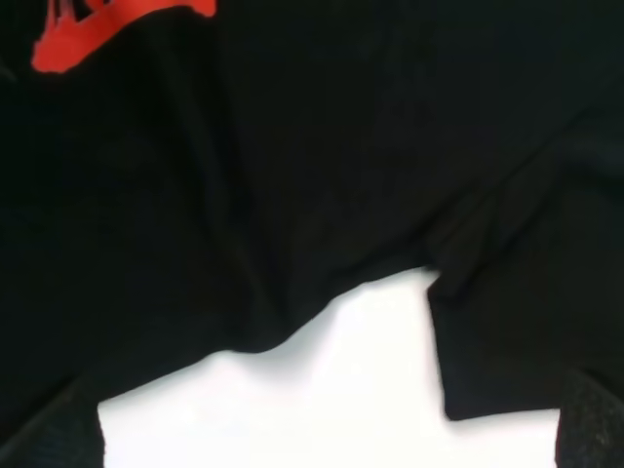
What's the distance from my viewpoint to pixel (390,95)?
Around 7.4 inches.
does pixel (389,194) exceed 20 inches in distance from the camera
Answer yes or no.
No.
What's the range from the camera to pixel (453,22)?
Around 7.2 inches.
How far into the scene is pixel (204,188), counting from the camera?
Around 7.6 inches.
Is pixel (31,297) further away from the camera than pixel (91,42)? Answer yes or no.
Yes.
